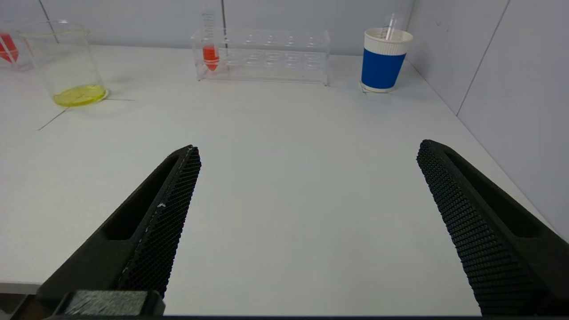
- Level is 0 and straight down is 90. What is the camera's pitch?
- 38 degrees
